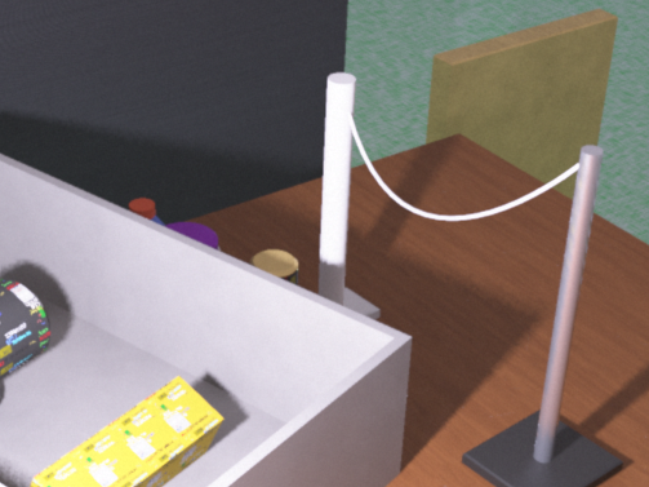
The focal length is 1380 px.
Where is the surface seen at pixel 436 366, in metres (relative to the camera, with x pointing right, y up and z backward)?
(0.127, -0.139, -1.567)

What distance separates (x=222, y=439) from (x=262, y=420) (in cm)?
5.3

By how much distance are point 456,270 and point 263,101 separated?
1.952 ft

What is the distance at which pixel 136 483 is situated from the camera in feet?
4.219

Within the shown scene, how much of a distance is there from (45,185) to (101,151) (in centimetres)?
51.4

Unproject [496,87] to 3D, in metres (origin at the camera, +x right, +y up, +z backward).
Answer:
(0.362, 0.329, -2.928)

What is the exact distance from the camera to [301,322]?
1.386 meters

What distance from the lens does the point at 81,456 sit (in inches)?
50.56

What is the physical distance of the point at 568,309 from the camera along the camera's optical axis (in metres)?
1.310

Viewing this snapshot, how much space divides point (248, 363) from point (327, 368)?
0.110m

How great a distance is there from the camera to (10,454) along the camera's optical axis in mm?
1403

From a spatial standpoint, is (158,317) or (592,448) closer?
(592,448)

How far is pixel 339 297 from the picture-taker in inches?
63.03

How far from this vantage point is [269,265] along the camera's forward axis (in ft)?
4.871

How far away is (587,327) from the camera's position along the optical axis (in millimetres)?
1645
